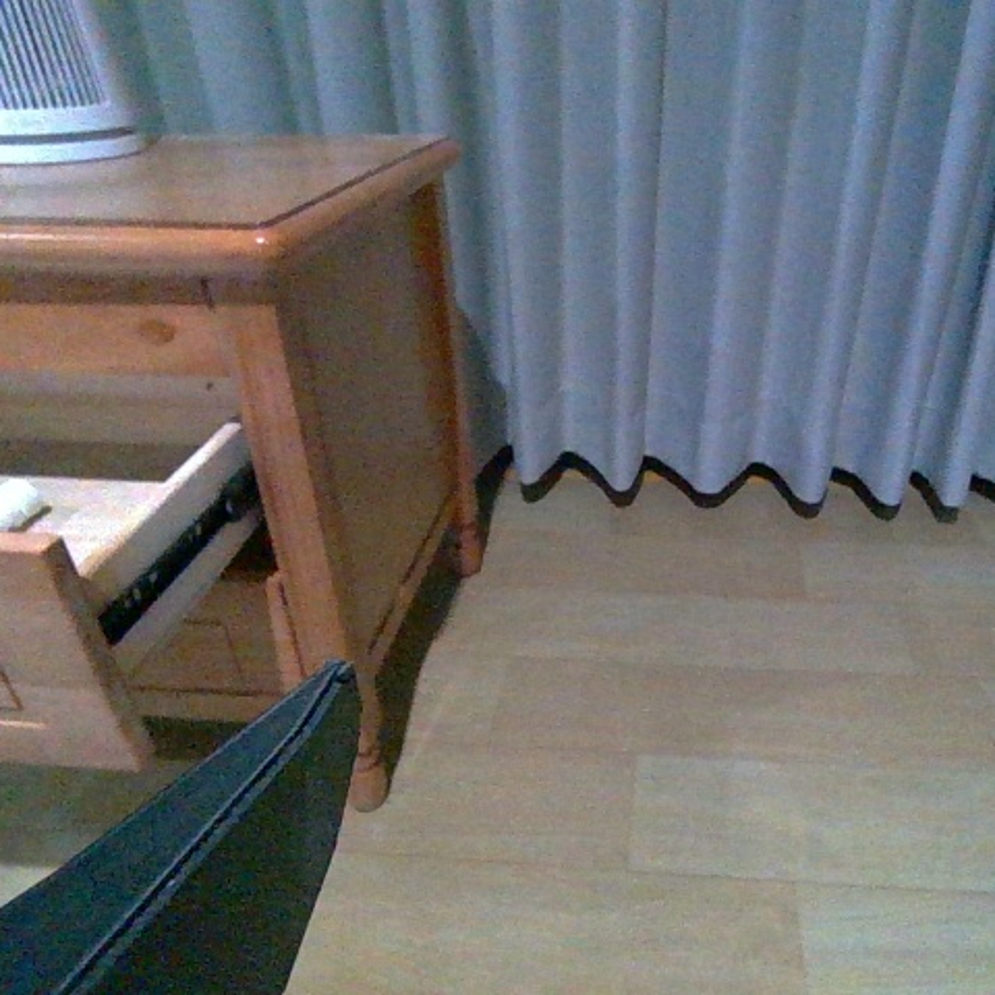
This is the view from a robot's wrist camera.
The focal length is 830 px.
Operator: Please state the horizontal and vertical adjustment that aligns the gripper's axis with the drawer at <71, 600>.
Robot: left 25.8 centimeters, down 15.2 centimeters
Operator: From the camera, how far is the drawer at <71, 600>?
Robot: 37.0 centimeters
